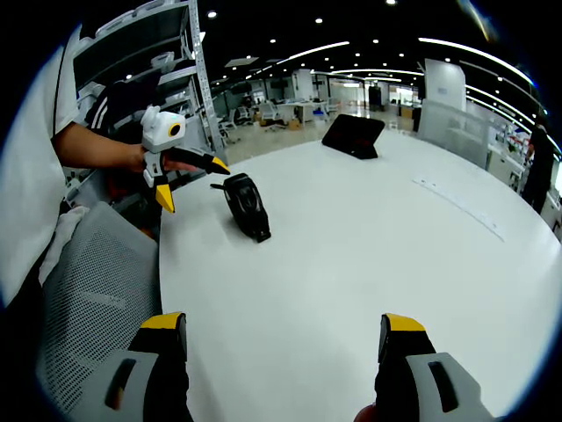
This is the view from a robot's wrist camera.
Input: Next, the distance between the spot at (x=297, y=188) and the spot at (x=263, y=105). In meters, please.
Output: 4.961
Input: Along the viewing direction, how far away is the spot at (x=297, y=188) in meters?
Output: 0.398
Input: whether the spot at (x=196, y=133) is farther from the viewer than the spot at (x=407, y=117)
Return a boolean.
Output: false
